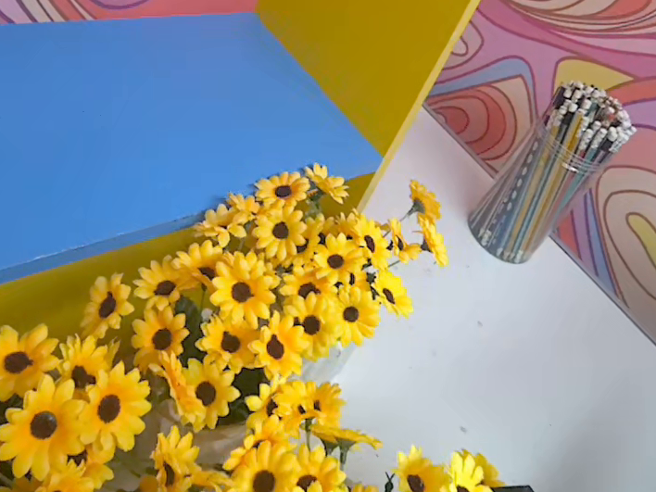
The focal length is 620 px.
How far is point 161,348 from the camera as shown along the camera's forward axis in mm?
349

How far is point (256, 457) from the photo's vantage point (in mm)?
299

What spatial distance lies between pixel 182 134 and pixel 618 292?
648mm

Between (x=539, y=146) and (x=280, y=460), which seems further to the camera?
(x=539, y=146)

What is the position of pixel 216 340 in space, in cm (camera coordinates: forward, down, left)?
(35.5, 4.9, 6.4)

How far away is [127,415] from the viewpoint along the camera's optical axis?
0.28 metres

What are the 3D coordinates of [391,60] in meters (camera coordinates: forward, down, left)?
(0.478, -0.136, -0.048)

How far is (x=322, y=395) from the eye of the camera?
13.64 inches

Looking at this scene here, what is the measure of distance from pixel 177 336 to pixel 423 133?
579 millimetres

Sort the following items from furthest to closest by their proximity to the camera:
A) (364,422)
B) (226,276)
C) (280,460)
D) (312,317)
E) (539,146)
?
1. (539,146)
2. (364,422)
3. (312,317)
4. (226,276)
5. (280,460)

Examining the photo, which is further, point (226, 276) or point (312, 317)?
point (312, 317)

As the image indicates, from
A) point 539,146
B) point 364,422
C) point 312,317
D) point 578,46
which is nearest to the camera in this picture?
point 312,317

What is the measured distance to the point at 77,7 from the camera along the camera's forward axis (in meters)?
0.67

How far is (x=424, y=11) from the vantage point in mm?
446

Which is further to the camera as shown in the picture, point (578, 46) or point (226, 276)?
point (578, 46)

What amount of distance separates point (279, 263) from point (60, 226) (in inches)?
5.51

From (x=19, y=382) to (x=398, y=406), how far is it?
337 mm

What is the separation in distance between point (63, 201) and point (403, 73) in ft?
0.86

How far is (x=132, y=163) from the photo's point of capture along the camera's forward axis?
15.54 inches

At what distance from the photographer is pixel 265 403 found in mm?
334

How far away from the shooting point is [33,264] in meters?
0.32

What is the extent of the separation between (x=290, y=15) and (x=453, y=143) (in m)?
0.37

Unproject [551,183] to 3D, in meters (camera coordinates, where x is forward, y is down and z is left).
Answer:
(0.662, -0.063, -0.232)
